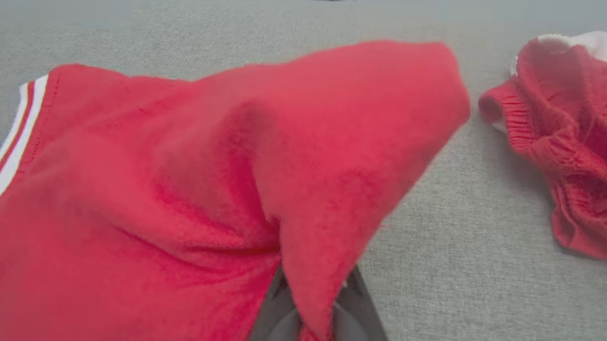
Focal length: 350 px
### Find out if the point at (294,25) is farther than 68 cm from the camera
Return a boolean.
false

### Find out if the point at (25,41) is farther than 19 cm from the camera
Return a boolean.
true

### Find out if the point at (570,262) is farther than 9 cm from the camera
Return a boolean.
true

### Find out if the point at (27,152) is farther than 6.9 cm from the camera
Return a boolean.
true

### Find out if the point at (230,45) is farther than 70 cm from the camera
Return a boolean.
false

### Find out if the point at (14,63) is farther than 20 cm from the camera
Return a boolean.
true

